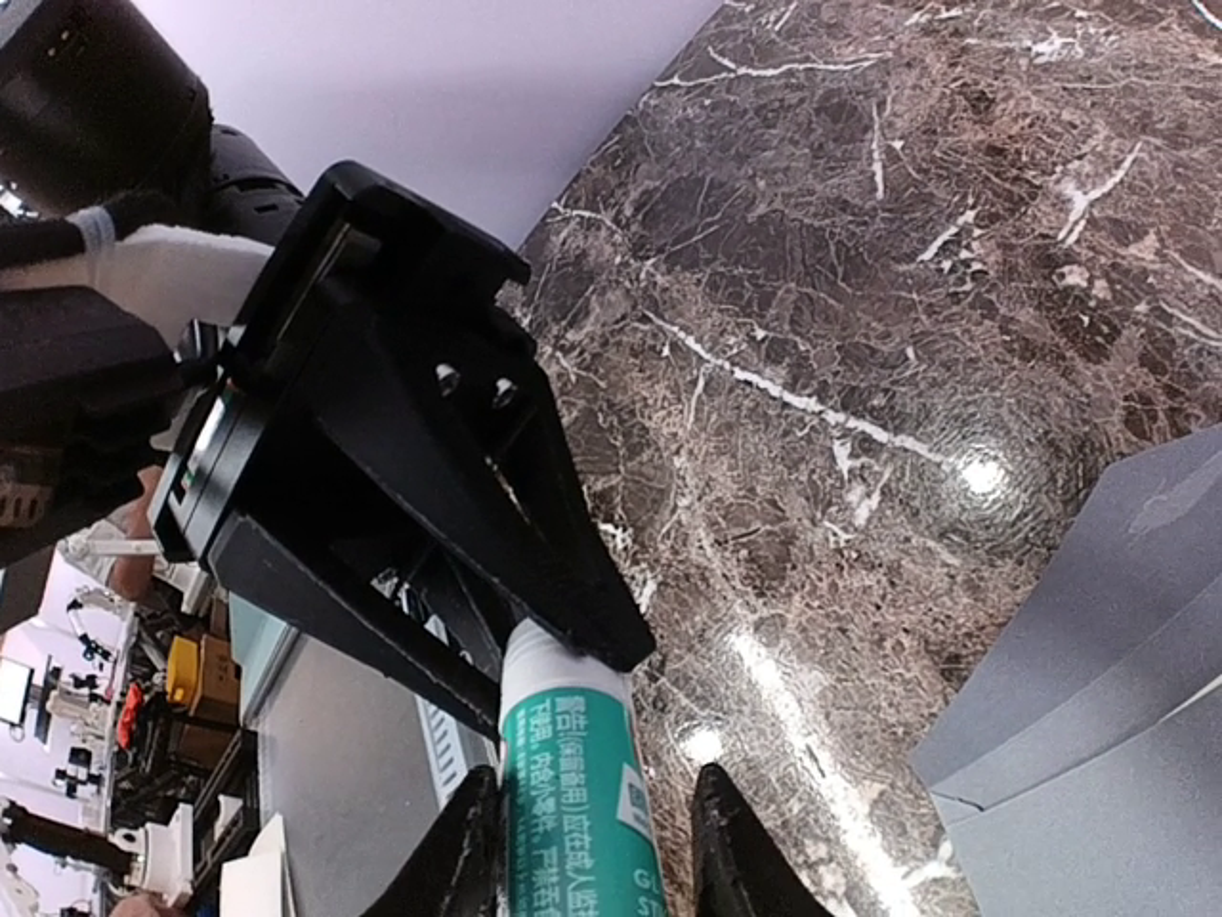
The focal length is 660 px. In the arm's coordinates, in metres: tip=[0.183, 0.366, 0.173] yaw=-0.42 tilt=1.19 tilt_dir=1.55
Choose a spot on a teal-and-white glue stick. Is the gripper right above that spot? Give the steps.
Teal-and-white glue stick: pixel (583, 851)
Spot straight below the gripper: (595, 792)
Error right in the image: about 0.011 m
Error up in the image: about -0.009 m
Image right, in the arm's axes = (cos(yaw), sin(yaw)) = (cos(-0.42), sin(-0.42)) = (0.913, -0.408)
Image up, in the arm's axes = (-sin(yaw), cos(yaw)) = (0.408, 0.913)
Move = error right * image right + error up * image up = 0.011 * (0.913, -0.408) + (-0.009) * (0.408, 0.913) = (0.006, -0.013) m
Target = tip + move = (0.183, 0.366) + (0.006, -0.013) = (0.189, 0.353) m
Distance to move = sqrt(0.006^2 + (-0.013)^2) = 0.014 m
Lined up (within 0.02 m)? 0.014 < 0.02, so yes
